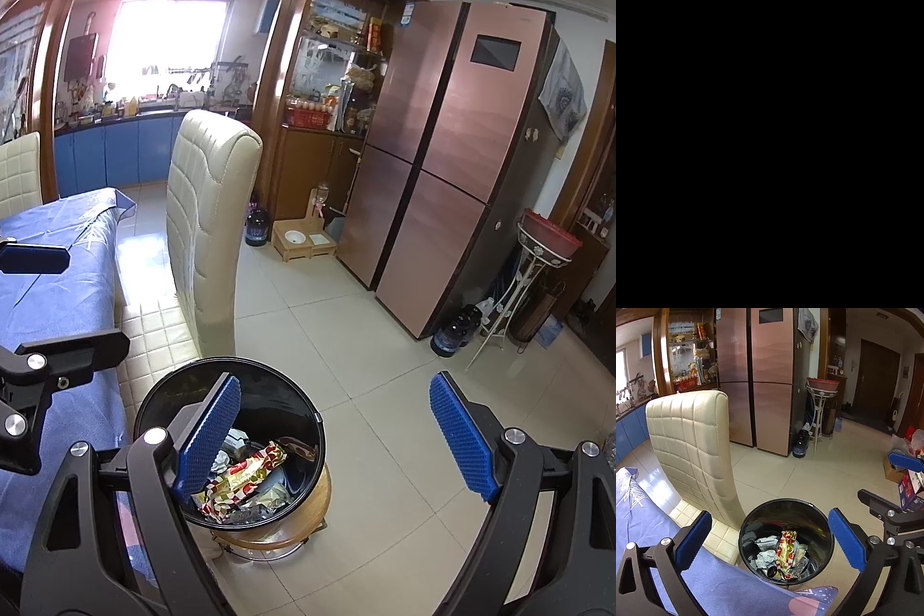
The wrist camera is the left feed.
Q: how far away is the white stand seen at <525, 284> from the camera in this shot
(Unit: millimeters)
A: 1196 millimeters
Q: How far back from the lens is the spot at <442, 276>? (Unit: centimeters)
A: 121.9 centimeters
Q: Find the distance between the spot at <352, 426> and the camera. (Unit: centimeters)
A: 105.1 centimeters
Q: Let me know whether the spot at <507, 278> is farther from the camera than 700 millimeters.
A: yes
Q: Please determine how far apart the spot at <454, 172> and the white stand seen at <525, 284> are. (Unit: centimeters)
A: 70.0 centimeters
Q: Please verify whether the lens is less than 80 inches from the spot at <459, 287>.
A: yes
